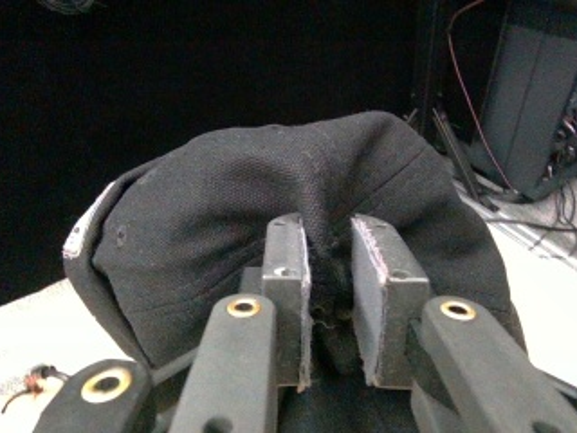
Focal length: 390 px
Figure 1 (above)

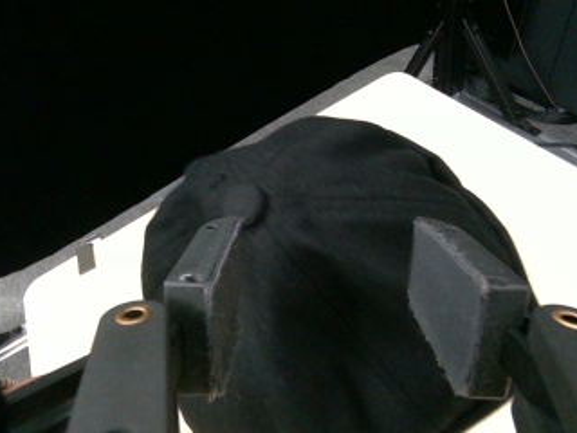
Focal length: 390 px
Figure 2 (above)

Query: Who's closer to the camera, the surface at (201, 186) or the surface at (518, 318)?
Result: the surface at (518, 318)
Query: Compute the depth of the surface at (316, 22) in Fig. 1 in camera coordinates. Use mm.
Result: approx. 1152 millimeters
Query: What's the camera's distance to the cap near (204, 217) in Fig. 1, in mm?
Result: approx. 120 millimeters
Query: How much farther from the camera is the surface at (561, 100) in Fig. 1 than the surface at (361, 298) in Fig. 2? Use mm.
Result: 1040 millimeters
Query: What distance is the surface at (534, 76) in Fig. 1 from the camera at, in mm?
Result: approx. 1207 millimeters
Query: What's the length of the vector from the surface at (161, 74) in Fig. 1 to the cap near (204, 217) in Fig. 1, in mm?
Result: approx. 1052 millimeters
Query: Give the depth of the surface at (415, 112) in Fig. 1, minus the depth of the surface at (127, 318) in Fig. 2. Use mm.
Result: 1425 millimeters
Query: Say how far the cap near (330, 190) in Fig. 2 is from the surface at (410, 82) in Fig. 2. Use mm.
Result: approx. 493 millimeters
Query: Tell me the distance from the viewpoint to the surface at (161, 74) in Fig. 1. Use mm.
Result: approx. 1048 millimeters
